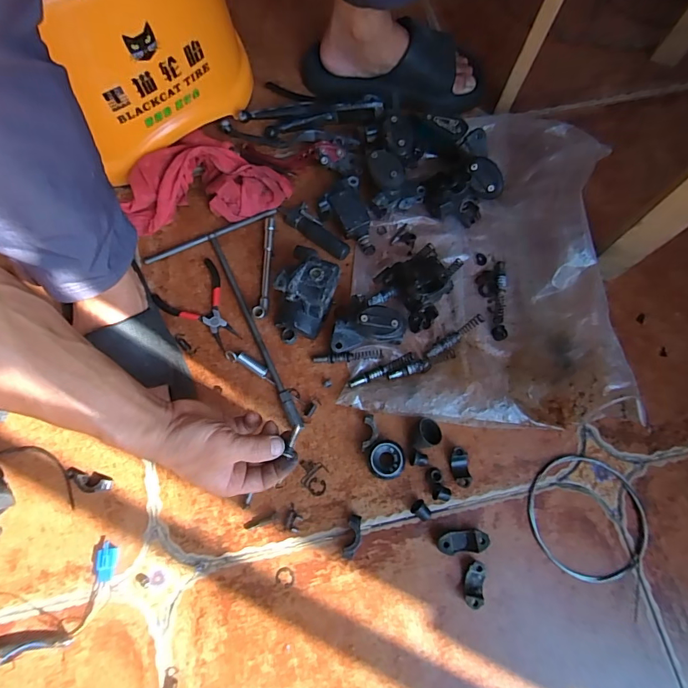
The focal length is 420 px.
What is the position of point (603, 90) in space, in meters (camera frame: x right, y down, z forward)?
(0.382, -0.373, 0.624)

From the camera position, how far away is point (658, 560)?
0.451 meters

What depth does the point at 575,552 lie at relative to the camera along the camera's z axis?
45.1cm

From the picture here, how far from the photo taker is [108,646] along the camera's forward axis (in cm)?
42.0

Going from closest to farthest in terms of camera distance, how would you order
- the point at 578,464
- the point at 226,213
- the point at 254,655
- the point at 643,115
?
the point at 254,655 < the point at 578,464 < the point at 226,213 < the point at 643,115

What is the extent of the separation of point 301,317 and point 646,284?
0.430 meters

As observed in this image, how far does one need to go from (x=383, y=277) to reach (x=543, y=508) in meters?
0.323

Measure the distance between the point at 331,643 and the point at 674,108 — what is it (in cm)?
83.9

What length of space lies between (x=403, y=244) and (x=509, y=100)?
244 mm

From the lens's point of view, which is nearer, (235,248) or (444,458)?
(444,458)

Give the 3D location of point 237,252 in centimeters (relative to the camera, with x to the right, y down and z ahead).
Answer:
(-13.8, -11.9, 55.2)

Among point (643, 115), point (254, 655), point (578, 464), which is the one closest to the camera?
point (254, 655)

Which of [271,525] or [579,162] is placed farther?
[579,162]

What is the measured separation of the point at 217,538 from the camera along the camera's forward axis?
45.2cm

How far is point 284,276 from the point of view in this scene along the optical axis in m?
0.468

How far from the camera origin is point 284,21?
68.4cm

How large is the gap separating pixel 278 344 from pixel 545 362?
31.1 cm

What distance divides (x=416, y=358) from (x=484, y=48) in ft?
1.683

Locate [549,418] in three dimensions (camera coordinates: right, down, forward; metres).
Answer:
(0.232, 0.084, 0.479)

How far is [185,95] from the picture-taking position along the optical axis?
0.526 m

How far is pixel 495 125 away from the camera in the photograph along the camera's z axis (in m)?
0.569

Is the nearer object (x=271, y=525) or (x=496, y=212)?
(x=271, y=525)

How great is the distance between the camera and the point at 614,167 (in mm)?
612
